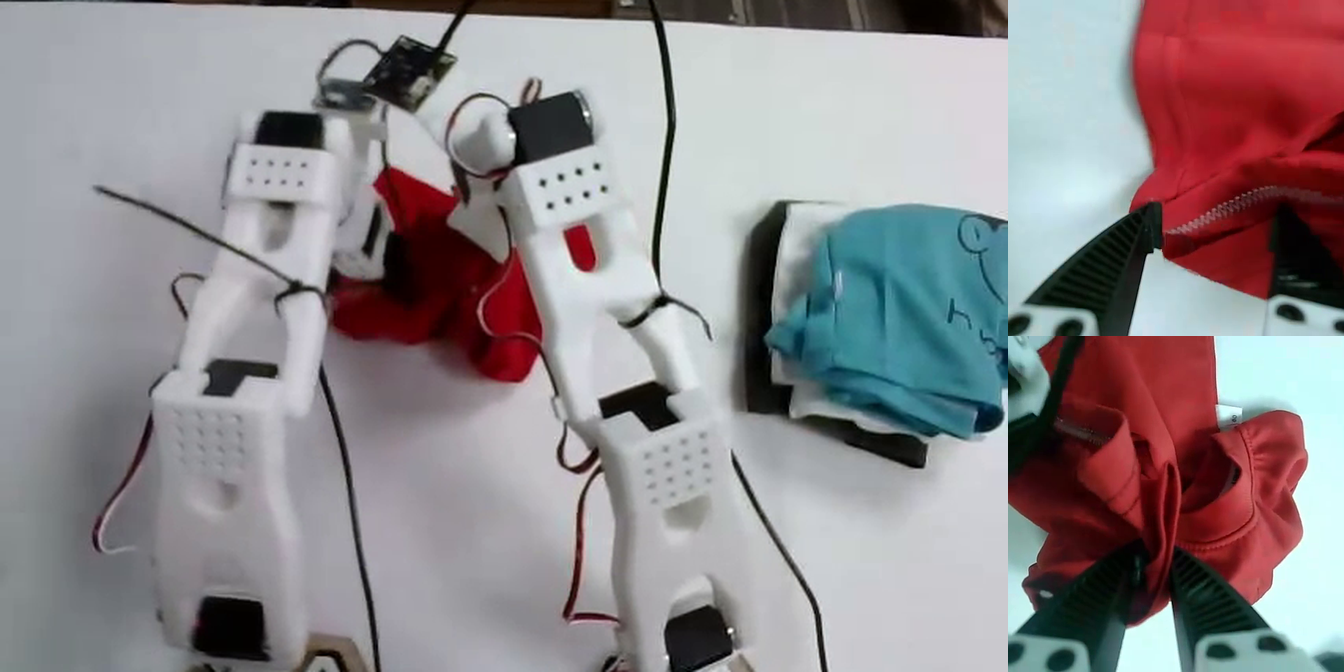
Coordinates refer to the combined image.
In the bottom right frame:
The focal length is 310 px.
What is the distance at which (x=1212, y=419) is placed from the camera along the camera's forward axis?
0.672 feet

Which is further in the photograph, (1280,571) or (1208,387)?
(1280,571)

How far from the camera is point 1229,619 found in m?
0.088

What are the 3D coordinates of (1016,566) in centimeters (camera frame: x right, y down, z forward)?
(-10.4, 4.1, 20.6)

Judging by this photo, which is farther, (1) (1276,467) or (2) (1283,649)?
(1) (1276,467)

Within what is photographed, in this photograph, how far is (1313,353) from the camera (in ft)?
0.694

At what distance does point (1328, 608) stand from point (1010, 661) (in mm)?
246

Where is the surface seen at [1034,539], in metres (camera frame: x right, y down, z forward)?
(-0.092, 0.023, 0.205)

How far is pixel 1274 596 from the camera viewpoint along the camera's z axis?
0.241 meters

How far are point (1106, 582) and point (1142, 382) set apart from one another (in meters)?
0.123

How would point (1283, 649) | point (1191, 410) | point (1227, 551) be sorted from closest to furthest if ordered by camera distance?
point (1283, 649)
point (1227, 551)
point (1191, 410)

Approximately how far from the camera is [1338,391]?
0.720 feet

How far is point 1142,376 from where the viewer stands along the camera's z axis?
0.608 feet

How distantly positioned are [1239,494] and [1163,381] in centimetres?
8.3

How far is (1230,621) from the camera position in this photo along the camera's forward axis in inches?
3.42

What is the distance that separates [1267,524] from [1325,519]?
80 mm

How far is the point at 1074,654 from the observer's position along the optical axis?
6.9 centimetres
